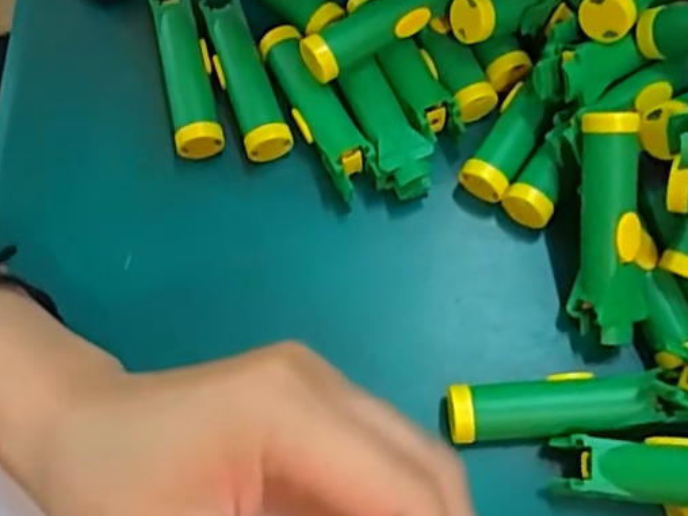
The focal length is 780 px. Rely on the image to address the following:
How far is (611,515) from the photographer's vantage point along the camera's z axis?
10.88 inches

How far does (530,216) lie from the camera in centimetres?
30.1

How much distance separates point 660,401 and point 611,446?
23 millimetres

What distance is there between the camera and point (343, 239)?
315 mm

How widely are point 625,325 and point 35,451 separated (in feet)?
0.641

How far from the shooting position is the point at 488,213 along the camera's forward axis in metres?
0.316

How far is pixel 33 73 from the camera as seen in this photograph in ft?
1.178

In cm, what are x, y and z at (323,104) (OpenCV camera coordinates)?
(-0.9, -6.3, 31.3)

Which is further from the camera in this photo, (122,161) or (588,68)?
(122,161)

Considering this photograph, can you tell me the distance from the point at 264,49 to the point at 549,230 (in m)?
0.140

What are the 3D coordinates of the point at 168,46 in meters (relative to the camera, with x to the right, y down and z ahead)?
(-0.075, -0.091, 0.327)

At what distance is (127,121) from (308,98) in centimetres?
8.3

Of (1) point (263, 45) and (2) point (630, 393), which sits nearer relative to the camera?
(2) point (630, 393)

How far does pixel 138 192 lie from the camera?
32.8cm

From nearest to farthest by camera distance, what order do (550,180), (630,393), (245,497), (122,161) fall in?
(245,497) < (630,393) < (550,180) < (122,161)

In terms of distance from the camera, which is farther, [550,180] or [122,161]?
[122,161]

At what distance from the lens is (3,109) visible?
36.2 centimetres

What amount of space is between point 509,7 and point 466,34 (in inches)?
0.83

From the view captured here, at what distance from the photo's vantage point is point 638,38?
29.0 cm

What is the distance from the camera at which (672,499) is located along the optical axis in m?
0.254

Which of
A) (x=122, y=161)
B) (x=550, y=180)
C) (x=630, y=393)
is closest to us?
(x=630, y=393)

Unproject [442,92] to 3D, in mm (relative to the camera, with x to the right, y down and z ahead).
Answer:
(40, -68, 315)

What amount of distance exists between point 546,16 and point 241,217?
0.147 m
